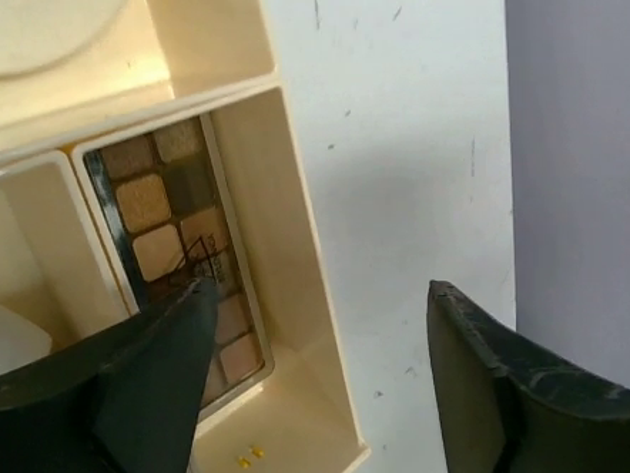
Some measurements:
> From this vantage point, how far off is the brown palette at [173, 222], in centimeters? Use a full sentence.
The camera is separated from the brown palette at [173, 222] by 22.6 centimeters.
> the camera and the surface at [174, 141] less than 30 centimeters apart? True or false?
True.
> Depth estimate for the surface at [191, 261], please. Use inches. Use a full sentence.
The camera sees the surface at [191, 261] at a depth of 9.2 inches.
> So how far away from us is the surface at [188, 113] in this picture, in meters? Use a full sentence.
The surface at [188, 113] lies at roughly 0.166 meters from the camera.
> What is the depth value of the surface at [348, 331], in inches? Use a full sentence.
The surface at [348, 331] is at a depth of 13.3 inches.
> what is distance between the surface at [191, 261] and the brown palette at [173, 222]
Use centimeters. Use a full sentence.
In the real scene, the surface at [191, 261] and the brown palette at [173, 222] are separated by 1.8 centimeters, point to point.
